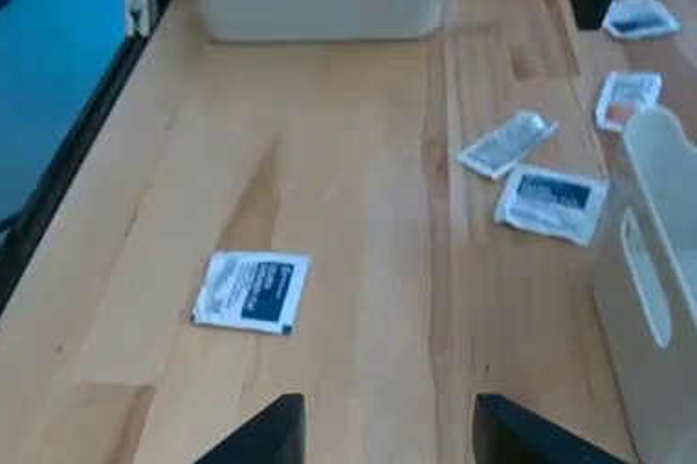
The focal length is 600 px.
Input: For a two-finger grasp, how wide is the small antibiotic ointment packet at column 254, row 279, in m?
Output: about 0.050 m
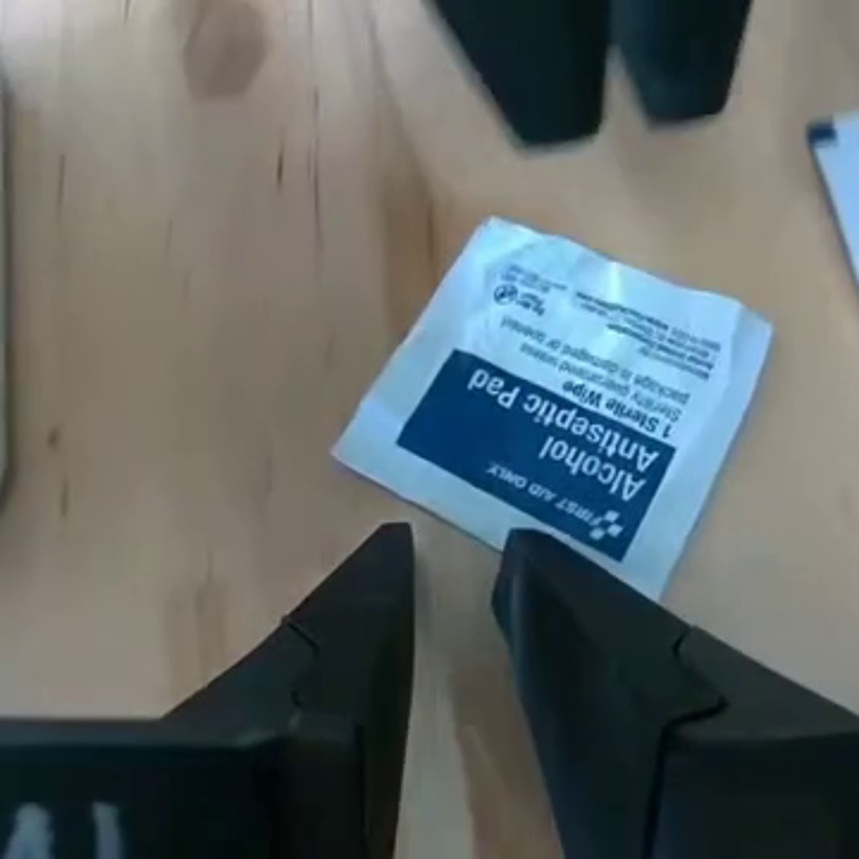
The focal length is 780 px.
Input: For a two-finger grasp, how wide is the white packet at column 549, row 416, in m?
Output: about 0.050 m
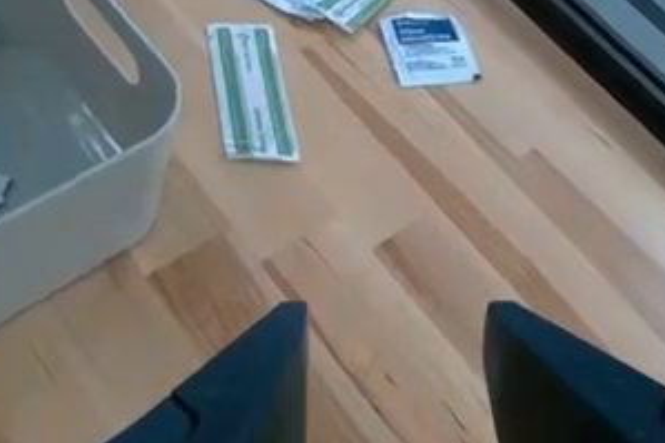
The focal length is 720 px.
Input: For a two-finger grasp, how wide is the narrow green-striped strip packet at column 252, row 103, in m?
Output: about 0.035 m
